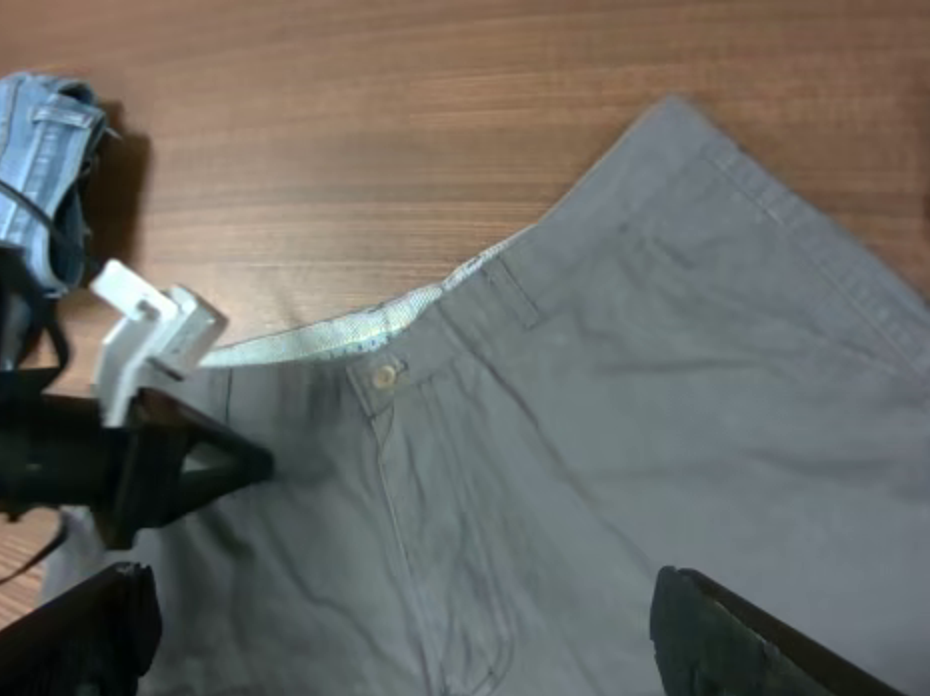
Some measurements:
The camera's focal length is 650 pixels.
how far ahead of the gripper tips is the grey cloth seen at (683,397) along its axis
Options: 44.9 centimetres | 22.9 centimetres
22.9 centimetres
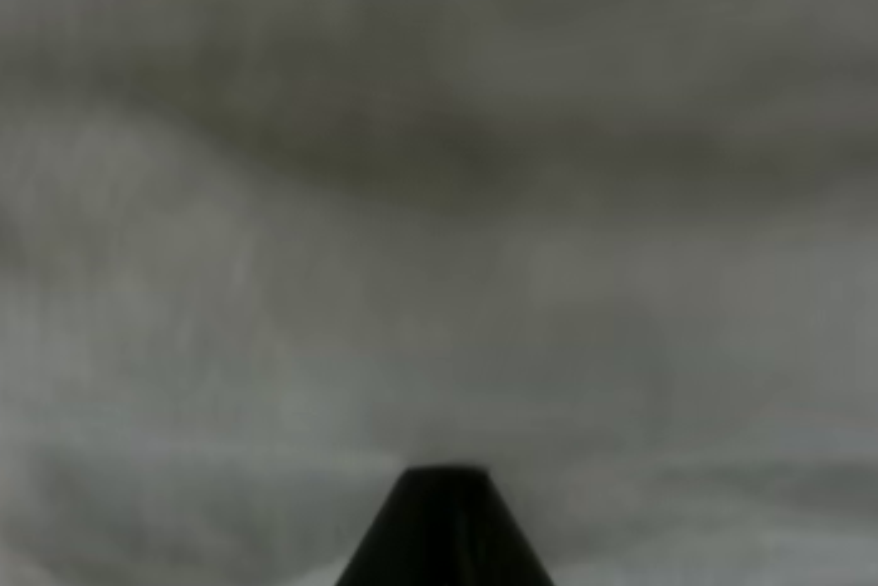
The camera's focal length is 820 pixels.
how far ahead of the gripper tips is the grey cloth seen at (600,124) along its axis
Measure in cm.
1.6 centimetres.
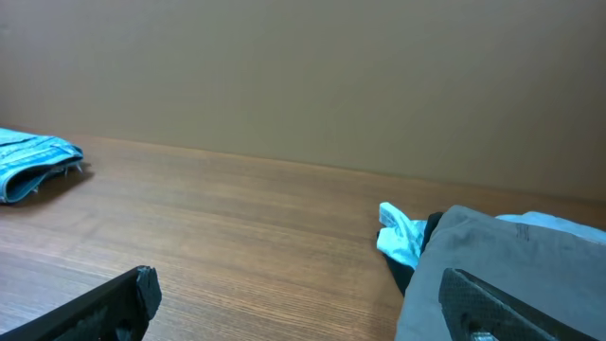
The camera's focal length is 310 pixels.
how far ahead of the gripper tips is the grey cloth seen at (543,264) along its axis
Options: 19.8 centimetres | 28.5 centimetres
19.8 centimetres
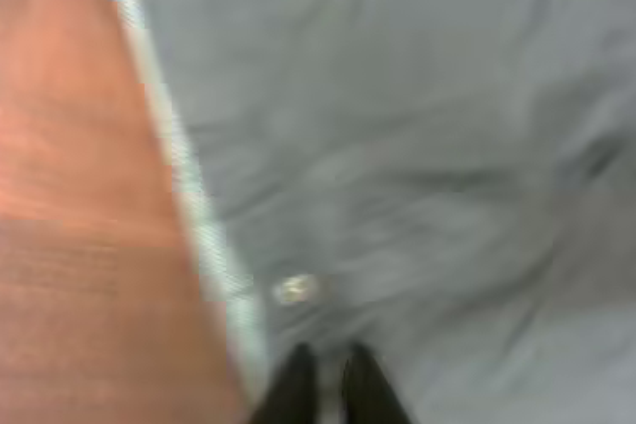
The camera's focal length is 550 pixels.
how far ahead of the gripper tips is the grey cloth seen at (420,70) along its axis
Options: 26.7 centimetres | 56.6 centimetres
26.7 centimetres
